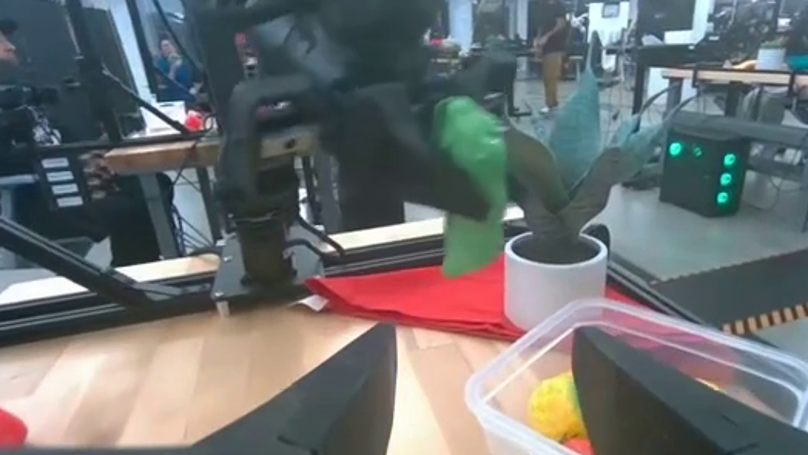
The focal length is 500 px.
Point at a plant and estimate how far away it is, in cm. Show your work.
Location: (568, 171)
Edges: (507, 128), (610, 191)
Size in the image = √((610 - 507)² + (191 - 128)²) = 121 px
Physical size ≈ 10.4 cm
Depth = focal length · physical size / size in the image = 500 · 10.4 / 121 = 43.0 cm
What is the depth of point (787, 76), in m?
2.710
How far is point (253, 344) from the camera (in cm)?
50.1
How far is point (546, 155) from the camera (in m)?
0.412
